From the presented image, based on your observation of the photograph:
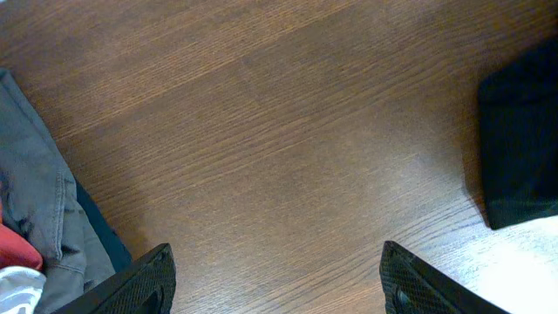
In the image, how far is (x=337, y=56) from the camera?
11.29 inches

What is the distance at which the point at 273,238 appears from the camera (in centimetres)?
30.7

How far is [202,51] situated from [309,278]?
0.267 m

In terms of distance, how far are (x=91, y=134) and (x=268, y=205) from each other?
0.201 m

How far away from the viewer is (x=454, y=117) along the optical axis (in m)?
0.293

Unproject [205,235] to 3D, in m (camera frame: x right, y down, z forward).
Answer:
(-0.081, 0.084, 0.307)

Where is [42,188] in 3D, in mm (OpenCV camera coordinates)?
(-204, 27, 241)

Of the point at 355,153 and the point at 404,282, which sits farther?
the point at 355,153

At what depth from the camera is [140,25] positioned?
0.931 ft

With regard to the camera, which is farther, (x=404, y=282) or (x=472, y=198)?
(x=472, y=198)

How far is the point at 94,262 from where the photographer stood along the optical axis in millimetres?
251

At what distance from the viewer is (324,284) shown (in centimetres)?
31.3

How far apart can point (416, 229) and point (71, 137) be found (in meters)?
0.382

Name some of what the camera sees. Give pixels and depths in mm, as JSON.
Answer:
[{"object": "shirt", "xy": [524, 139], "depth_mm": 269}]

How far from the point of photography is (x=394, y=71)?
0.946 feet

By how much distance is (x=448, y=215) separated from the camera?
0.998ft

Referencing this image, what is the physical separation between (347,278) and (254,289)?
104 millimetres
